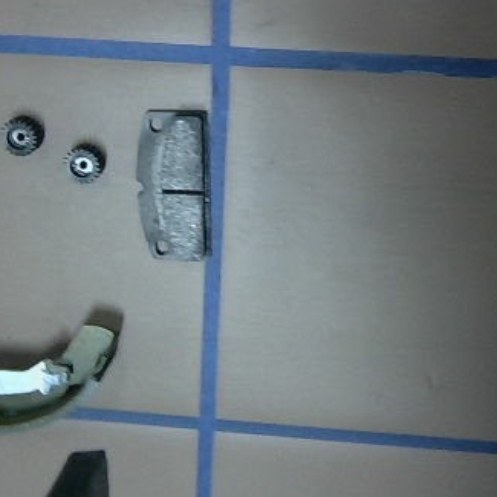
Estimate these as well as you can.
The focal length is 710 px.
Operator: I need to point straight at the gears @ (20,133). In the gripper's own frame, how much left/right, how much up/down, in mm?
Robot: left by 153 millimetres, up by 71 millimetres
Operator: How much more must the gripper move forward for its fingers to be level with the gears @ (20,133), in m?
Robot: 0.250 metres
